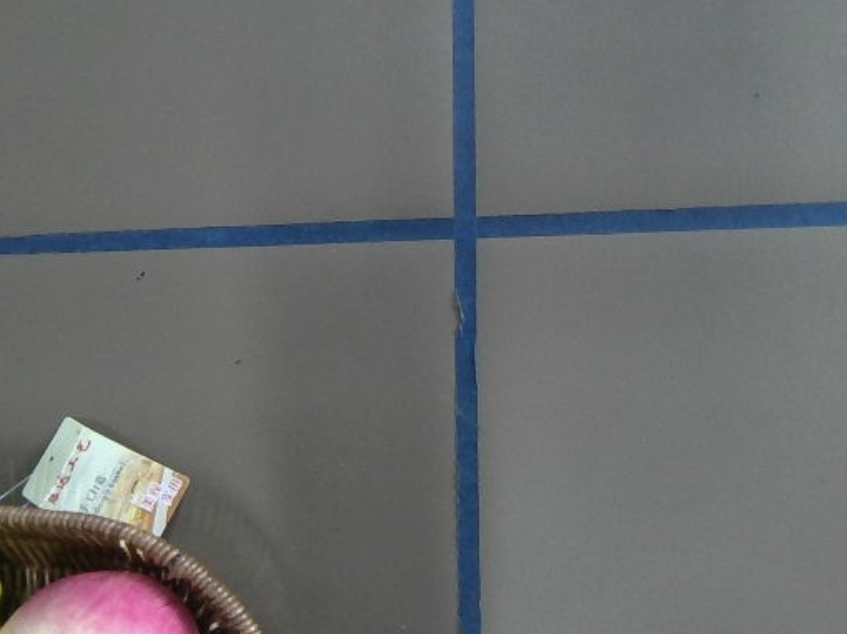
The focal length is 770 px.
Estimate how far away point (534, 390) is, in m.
0.345
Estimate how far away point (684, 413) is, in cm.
33.5
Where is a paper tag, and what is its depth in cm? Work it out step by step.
Location: (89, 475)
Edge pixels: (44, 456), (169, 520)
Apparent size = sqrt((169 - 44)^2 + (520 - 456)^2) = 140 px
True size ≈ 7.0 cm
Depth = focal length * true size / apparent size = 770 * 7.0 / 140 = 38.5 cm
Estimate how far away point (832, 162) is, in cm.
32.7
